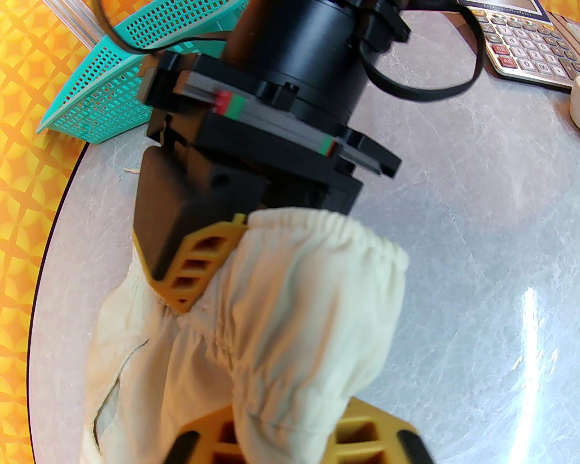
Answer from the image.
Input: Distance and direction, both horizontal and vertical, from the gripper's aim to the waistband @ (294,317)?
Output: Roughly 0.5 cm right and 4.1 cm up.
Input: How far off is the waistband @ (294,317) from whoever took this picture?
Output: 6.0 cm.
